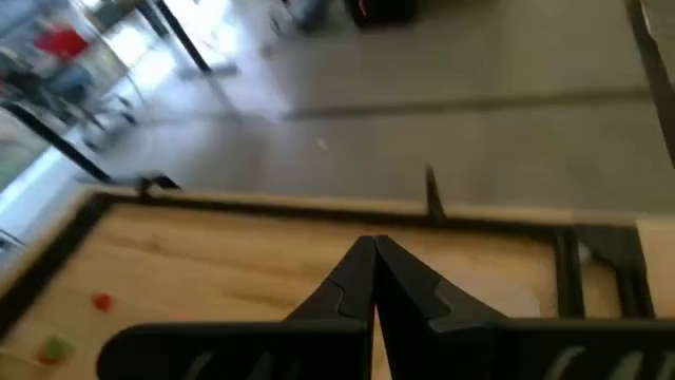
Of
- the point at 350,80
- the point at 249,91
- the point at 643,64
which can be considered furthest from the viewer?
the point at 249,91

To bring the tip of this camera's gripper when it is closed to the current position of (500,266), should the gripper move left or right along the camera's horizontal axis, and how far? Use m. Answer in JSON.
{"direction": "right", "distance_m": 0.179}

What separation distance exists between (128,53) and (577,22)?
3.832 m

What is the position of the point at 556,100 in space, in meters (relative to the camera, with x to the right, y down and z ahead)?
(1.050, -0.454, 1.660)

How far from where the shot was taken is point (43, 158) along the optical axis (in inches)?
112.32

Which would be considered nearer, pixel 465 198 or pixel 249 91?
pixel 465 198

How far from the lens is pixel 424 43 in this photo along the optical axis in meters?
2.362

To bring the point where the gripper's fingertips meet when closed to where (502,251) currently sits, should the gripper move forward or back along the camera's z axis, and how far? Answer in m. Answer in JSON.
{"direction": "forward", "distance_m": 0.308}

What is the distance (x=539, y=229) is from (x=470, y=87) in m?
1.711

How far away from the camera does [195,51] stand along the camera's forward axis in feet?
10.378

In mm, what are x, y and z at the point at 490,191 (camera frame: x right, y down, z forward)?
(631, -7, 1446)

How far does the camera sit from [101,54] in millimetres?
3092

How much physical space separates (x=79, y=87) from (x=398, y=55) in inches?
100.72

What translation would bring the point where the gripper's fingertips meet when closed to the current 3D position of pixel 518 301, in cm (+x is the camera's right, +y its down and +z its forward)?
(18.5, 10.2, 26.7)

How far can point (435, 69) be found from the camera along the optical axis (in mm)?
2137

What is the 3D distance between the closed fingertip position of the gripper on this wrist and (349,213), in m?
0.421

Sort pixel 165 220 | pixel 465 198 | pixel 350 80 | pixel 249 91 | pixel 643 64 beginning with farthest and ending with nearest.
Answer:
pixel 249 91
pixel 350 80
pixel 643 64
pixel 465 198
pixel 165 220

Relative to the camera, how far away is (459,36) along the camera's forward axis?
2.293m

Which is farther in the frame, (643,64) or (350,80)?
(350,80)

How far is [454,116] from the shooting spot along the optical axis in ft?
5.947

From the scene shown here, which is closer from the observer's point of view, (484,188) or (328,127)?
(484,188)

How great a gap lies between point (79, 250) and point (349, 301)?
830mm

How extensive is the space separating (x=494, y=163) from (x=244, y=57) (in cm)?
254.2

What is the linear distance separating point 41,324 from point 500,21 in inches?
104.97

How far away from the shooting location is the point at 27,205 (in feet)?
8.082

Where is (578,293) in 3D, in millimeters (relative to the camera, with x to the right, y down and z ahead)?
(244, 104, 350)

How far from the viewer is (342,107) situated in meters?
2.185
